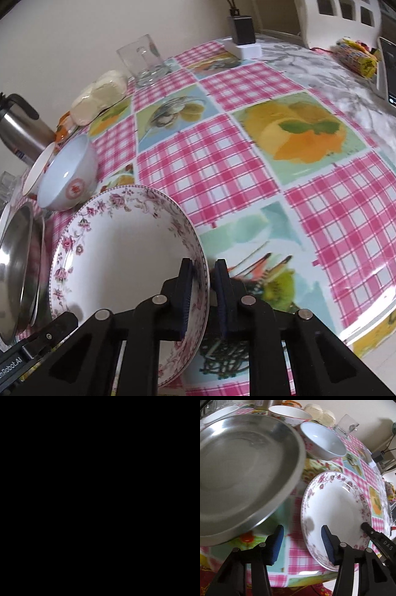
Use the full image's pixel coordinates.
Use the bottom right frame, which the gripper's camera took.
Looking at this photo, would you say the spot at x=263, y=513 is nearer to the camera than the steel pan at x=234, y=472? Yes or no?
Yes
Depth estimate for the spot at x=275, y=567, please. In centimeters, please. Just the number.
9.8
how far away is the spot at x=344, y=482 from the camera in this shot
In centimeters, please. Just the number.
17.8
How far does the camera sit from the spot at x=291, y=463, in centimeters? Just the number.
10.7
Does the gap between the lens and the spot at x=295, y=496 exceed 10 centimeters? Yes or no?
Yes
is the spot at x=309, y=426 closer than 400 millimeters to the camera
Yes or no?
Yes
